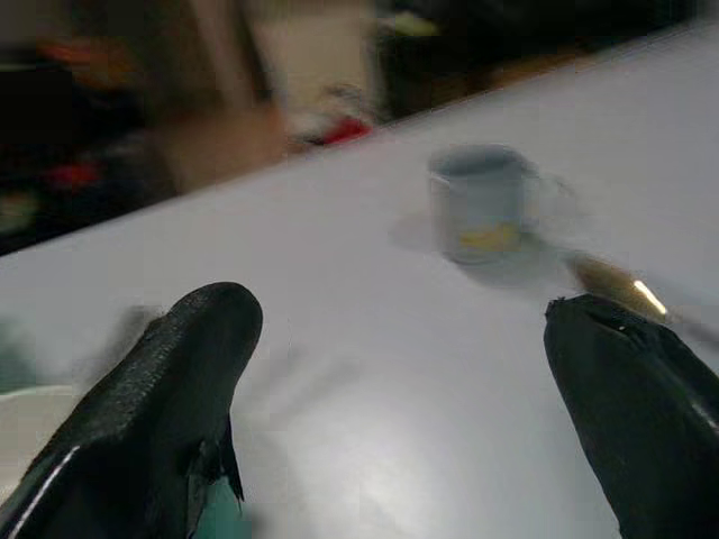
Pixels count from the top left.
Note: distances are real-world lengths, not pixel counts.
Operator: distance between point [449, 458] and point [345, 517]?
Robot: About 0.064 meters.
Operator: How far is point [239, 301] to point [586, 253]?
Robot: My estimate is 0.362 meters.
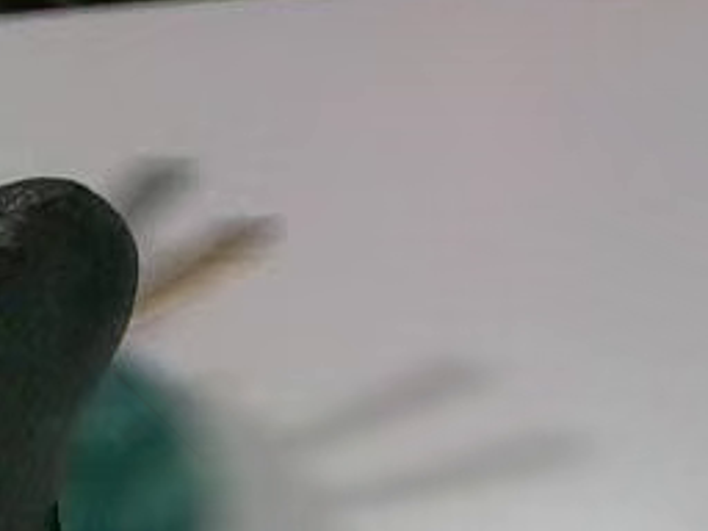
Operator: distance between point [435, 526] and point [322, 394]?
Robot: About 0.069 meters.
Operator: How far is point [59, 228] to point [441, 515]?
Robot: My estimate is 0.244 meters.
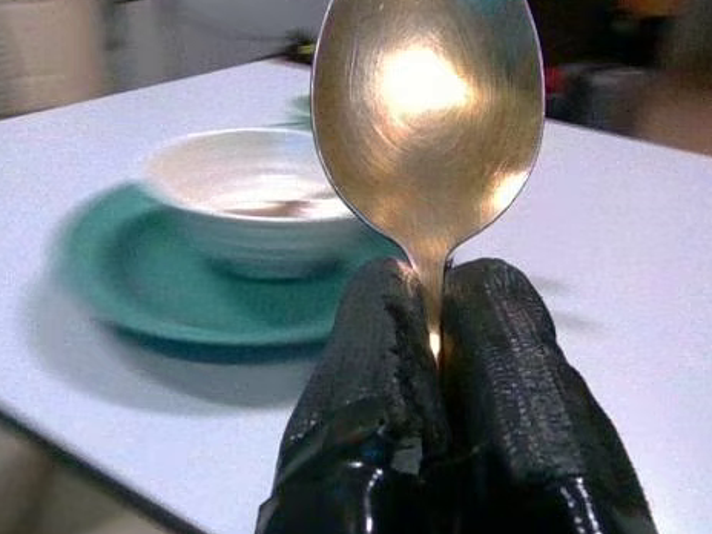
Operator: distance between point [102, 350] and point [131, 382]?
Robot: About 0.033 meters.
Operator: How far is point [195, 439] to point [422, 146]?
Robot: My estimate is 0.226 meters.
